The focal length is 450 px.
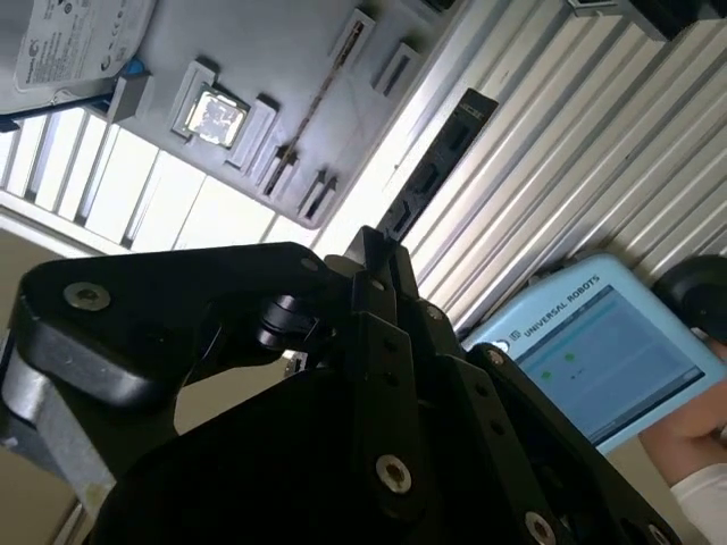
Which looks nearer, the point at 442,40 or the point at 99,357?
the point at 99,357

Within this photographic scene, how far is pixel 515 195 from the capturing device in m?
0.374

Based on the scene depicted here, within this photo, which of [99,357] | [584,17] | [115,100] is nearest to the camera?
[99,357]

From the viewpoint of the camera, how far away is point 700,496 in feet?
2.150

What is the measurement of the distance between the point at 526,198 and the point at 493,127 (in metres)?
0.067

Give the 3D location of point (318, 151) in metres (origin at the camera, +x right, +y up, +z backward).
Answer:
(-0.034, 0.092, -0.342)

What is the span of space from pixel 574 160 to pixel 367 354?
340 mm

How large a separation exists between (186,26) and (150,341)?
30.0 cm

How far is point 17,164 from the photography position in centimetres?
34.8

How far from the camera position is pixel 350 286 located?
11.3cm

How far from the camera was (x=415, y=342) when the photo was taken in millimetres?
110

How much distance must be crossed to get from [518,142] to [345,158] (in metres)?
0.136

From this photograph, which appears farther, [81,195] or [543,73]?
[81,195]

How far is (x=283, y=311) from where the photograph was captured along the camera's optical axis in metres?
0.102

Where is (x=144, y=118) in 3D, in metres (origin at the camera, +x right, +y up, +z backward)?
(-0.159, 0.112, -0.326)

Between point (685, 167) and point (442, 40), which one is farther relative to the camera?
point (685, 167)

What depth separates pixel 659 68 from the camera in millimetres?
328

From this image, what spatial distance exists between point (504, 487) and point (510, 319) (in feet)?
1.135

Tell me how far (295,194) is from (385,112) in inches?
3.67

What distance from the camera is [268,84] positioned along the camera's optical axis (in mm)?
318

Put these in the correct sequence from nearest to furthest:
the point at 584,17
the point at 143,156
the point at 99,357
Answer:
the point at 99,357, the point at 584,17, the point at 143,156

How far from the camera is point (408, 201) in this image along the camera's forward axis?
5.84 inches

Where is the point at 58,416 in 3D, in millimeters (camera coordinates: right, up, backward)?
(-45, -21, -65)
